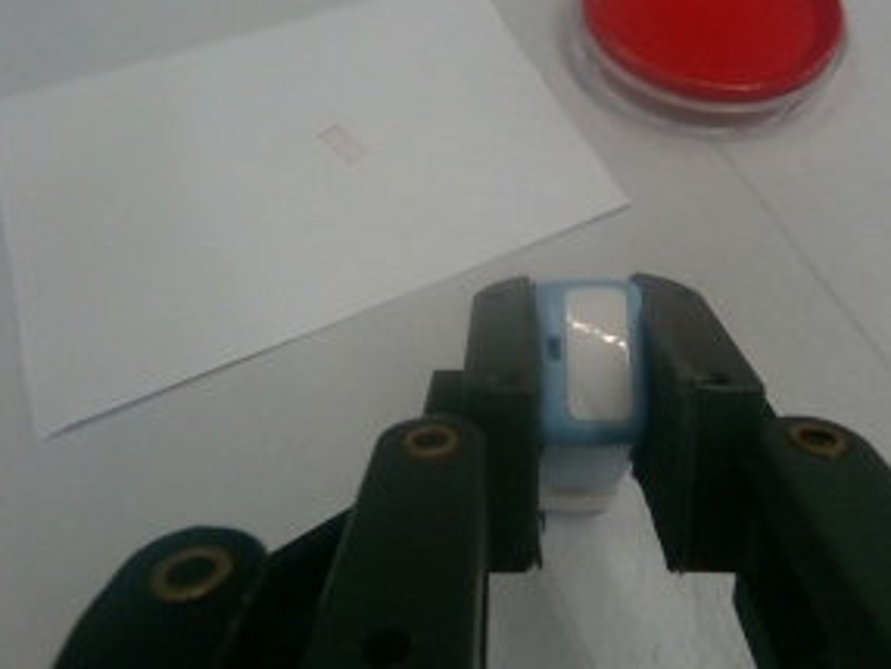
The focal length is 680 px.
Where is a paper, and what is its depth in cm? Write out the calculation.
Pixel: (275, 172)
Opposite edges: (14, 272), (533, 67)
Span in pixels = sqrt((533 - 14)^2 + (272 - 67)^2) = 558 px
Real span ≈ 14.7 cm
Distance = focal length * real span / span in pixels = 680 * 14.7 / 558 = 17.9 cm
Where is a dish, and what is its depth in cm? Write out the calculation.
Pixel: (711, 20)
Opposite edges: (584, 18), (842, 18)
Span in pixels = 842 - 584 = 258 px
Real span ≈ 7.4 cm
Distance = focal length * real span / span in pixels = 680 * 7.4 / 258 = 19.5 cm
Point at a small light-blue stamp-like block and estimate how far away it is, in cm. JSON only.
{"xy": [587, 374], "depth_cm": 9.0}
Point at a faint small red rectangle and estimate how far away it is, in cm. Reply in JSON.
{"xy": [344, 144], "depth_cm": 18.6}
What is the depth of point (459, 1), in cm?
21.5
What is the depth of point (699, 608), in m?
0.132
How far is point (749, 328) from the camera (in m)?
0.162
